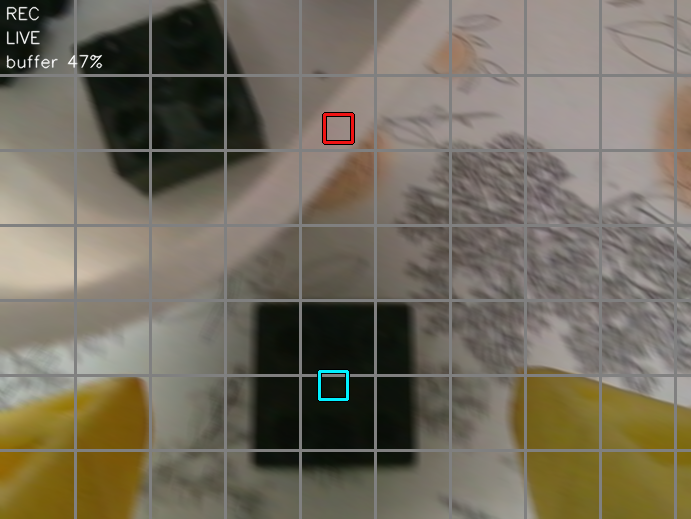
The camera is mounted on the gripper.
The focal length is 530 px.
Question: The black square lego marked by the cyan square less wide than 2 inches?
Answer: yep

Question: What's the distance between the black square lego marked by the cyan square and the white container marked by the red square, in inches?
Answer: roughly 2.3 inches

